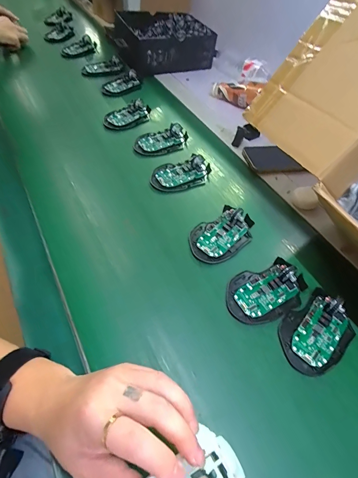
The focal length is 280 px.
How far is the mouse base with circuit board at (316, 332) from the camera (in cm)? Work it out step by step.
Edge pixels: (287, 361), (345, 308)
True span: about 9.6 cm
Span in the image = sqrt((345 - 287)^2 + (361 - 308)^2) = 79 px
Distance = focal length * true span / span in the image = 280 * 9.6 / 79 = 34.0 cm
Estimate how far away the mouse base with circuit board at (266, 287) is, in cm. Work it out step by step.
Edge pixels: (227, 309), (303, 277)
True span: about 10.9 cm
Span in the image = sqrt((303 - 227)^2 + (309 - 277)^2) = 82 px
Distance = focal length * true span / span in the image = 280 * 10.9 / 82 = 37.2 cm
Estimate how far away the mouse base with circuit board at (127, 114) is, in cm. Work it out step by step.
Edge pixels: (105, 127), (149, 106)
True span: about 10.7 cm
Span in the image = sqrt((149 - 105)^2 + (127 - 106)^2) = 49 px
Distance = focal length * true span / span in the image = 280 * 10.7 / 49 = 61.1 cm
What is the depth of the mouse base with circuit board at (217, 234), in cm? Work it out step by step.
Edge pixels: (193, 256), (249, 216)
True span: about 10.5 cm
Span in the image = sqrt((249 - 193)^2 + (256 - 216)^2) = 69 px
Distance = focal length * true span / span in the image = 280 * 10.5 / 69 = 42.6 cm
